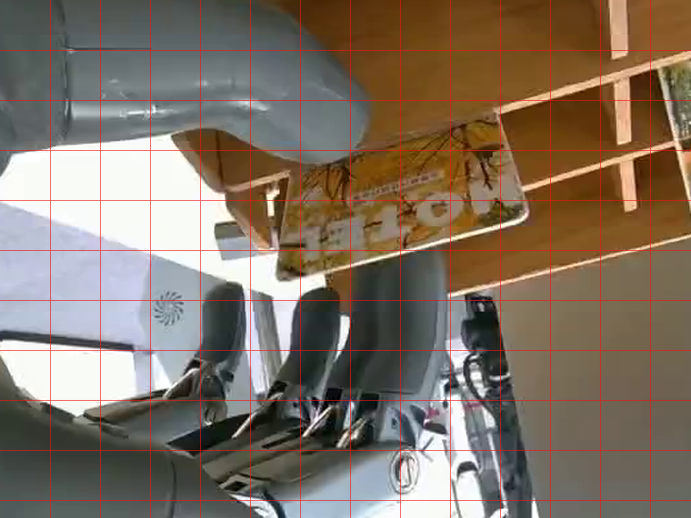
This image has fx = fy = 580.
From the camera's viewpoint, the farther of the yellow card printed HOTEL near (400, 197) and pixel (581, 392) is pixel (581, 392).
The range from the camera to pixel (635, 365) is 30.4cm.
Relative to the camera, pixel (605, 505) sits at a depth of 27.8cm.
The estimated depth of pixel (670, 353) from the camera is 29.9cm.
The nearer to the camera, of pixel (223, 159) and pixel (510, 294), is pixel (223, 159).
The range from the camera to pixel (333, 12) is 16.1cm.
